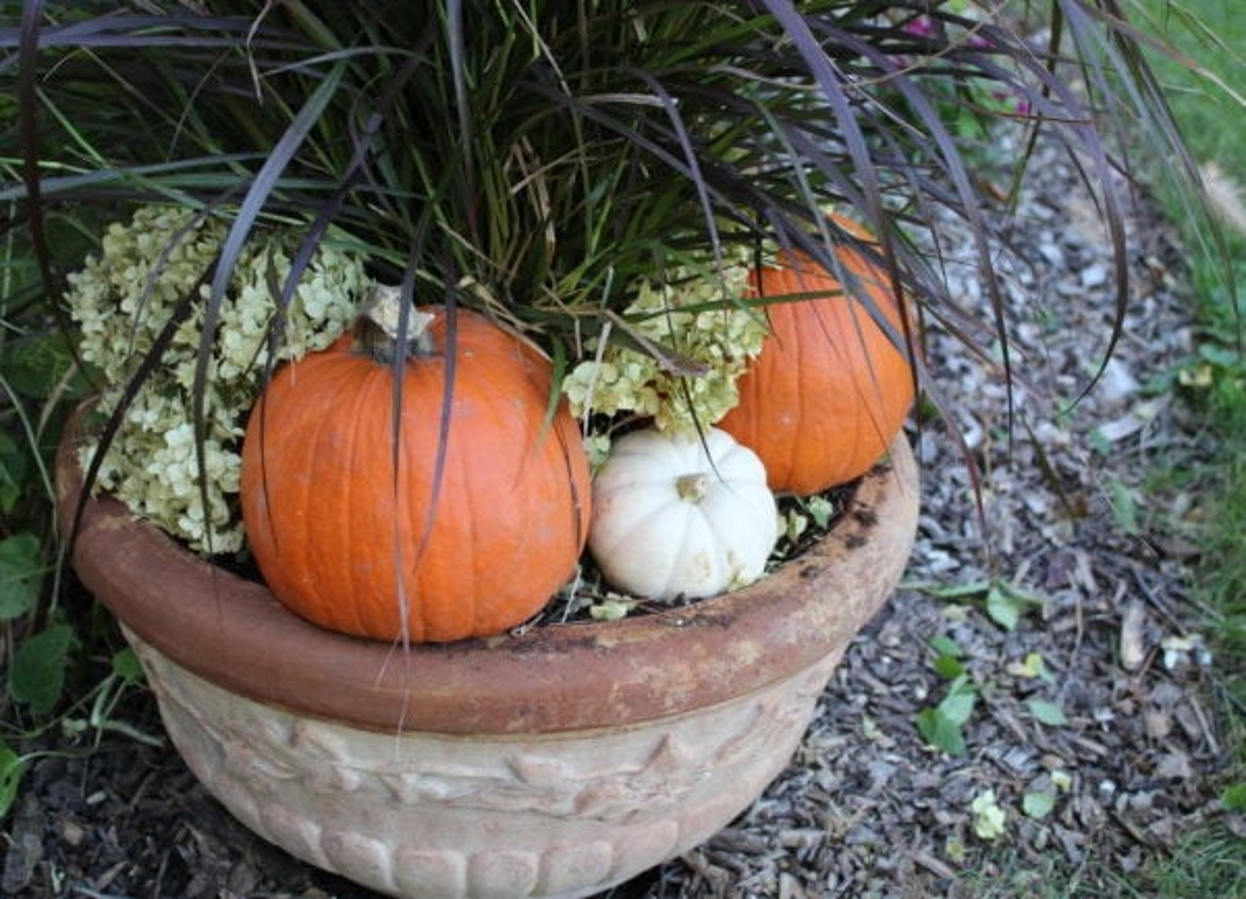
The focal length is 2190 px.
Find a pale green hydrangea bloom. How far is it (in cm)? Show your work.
Position in the image: (235, 360)
Edges: (156, 522), (223, 223)
Size in pixels = √((223 - 156)² + (522 - 223)²) = 306 px
Real size ≈ 18.1 cm
Depth = focal length · real size / size in pixels = 2190 · 18.1 / 306 = 129.5 cm
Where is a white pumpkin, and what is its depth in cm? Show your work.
Position in the image: (682, 515)
Edges: (592, 515), (777, 513)
Size in pixels = √((777 - 592)² + (515 - 513)²) = 185 px
Real size ≈ 11.0 cm
Depth = focal length · real size / size in pixels = 2190 · 11.0 / 185 = 130.2 cm
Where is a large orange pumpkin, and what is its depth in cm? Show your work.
Position in the image: (437, 497)
Edges: (246, 497), (586, 476)
Size in pixels = √((586 - 246)² + (497 - 476)²) = 341 px
Real size ≈ 18.9 cm
Depth = focal length · real size / size in pixels = 2190 · 18.9 / 341 = 121.4 cm
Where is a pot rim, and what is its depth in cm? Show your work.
Position in the image: (518, 659)
Edges: (131, 628), (873, 615)
Size in pixels = √((873 - 131)² + (628 - 615)²) = 742 px
Real size ≈ 41.9 cm
Depth = focal length · real size / size in pixels = 2190 · 41.9 / 742 = 123.7 cm
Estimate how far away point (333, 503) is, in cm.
120.1
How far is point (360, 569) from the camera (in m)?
1.20
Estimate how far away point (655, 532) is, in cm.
129.9
